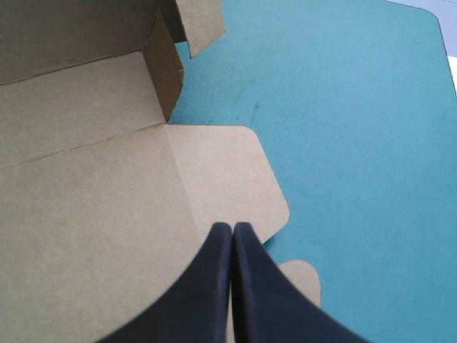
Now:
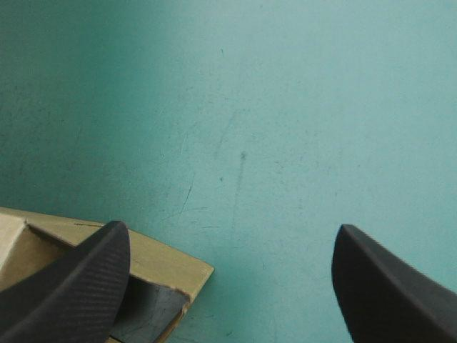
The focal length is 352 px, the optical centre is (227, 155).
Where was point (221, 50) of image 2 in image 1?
[245, 39]
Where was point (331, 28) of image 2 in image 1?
[329, 41]
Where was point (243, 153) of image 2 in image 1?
[256, 104]
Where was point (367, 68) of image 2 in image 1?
[355, 68]
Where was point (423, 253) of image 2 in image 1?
[397, 192]
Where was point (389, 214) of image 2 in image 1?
[370, 162]
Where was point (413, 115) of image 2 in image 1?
[389, 102]
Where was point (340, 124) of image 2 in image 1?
[334, 98]
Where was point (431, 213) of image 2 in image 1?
[404, 166]
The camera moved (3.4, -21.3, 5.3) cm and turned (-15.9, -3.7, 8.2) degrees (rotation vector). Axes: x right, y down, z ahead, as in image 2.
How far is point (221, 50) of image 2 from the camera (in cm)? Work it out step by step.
In image 1: (245, 39)
Lens distortion: small
With the camera's turn undone = (245, 39) rotated by (15.9, 3.7, -8.2) degrees = (245, -88)
Shift in y = -88 - 50 = -138 px
Pixels from centre = -88 - 155 = -243 px
Depth = (focal length * move down - pixels from centre * move ahead) / shift = (352 * (-21.3) - (-243) * 5.3) / (-138) = (-7497.6 - (-1287.9)) / (-138) = -6209.7 / (-138) = 45.0 cm
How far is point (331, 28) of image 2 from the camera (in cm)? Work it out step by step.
In image 1: (329, 41)
Lens distortion: small
With the camera's turn undone = (329, 41) rotated by (15.9, 3.7, -8.2) degrees = (344, -104)
Shift in y = -104 - 28 = -132 px
Pixels from centre = -104 - 155 = -259 px
Depth = (focal length * move down - pixels from centre * move ahead) / shift = (352 * (-21.3) - (-259) * 5.3) / (-132) = (-7497.6 - (-1372.7)) / (-132) = -6124.9 / (-132) = 46.4 cm
